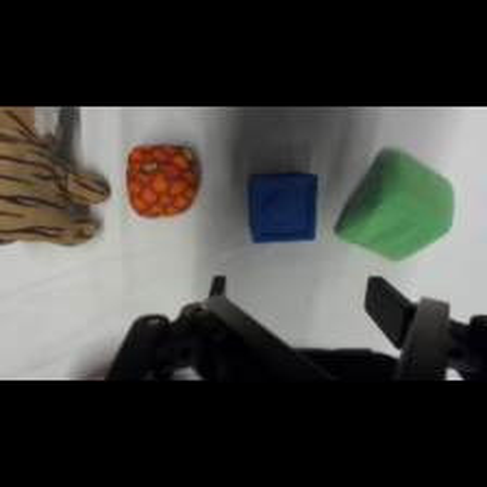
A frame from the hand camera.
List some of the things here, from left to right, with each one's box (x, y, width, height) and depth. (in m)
- tiger plush toy: [0, 107, 111, 139]; 0.202 m
- orange patterned beanbag: [126, 146, 72, 74]; 0.207 m
- blue cube: [248, 174, 69, 70]; 0.224 m
- green block: [335, 152, 119, 109]; 0.232 m

